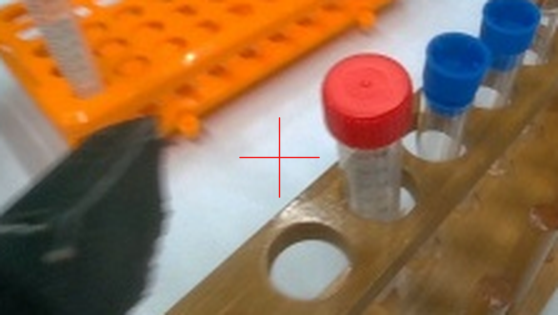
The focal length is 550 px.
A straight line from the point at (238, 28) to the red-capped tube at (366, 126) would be 184 mm long.
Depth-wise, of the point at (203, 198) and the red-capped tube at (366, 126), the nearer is the red-capped tube at (366, 126).
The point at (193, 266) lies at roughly 248 mm from the camera.
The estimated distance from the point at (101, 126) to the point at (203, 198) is 59 mm.
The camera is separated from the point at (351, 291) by 139 mm.
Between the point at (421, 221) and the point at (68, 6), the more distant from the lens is the point at (68, 6).
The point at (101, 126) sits 257 mm from the camera.
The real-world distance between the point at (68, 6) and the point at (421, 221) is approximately 166 mm.
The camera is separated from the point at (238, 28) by 286 mm.
